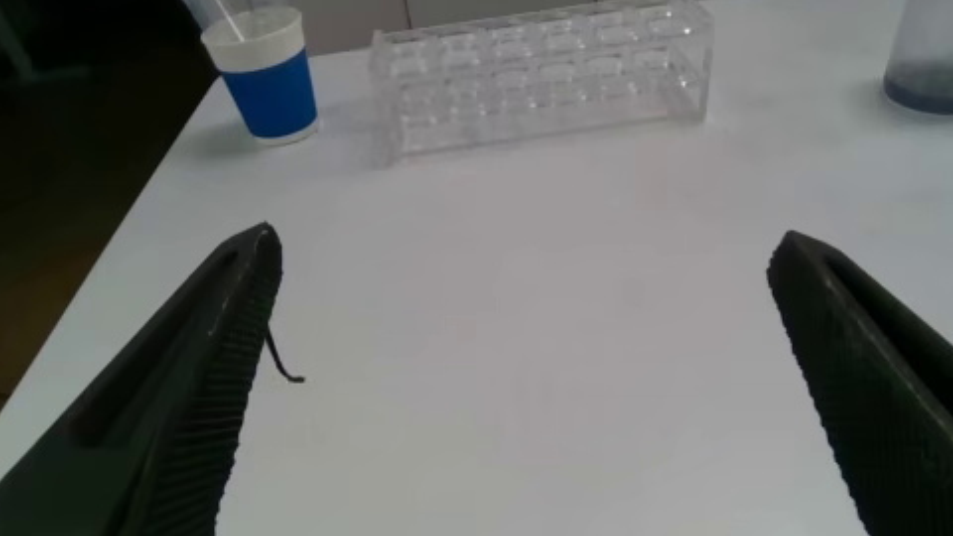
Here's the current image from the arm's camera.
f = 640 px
I need the length of the blue paper cup. Reply in plain English.
Answer: Approximately 3.9 inches.
